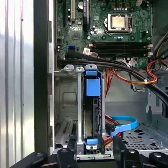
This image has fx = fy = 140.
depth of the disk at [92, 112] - 8.5 in.
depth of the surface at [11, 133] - 14.4 in.
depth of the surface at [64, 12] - 13.8 in.
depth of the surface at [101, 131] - 8.4 in.
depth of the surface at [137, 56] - 13.8 in.
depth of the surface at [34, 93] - 7.6 in.
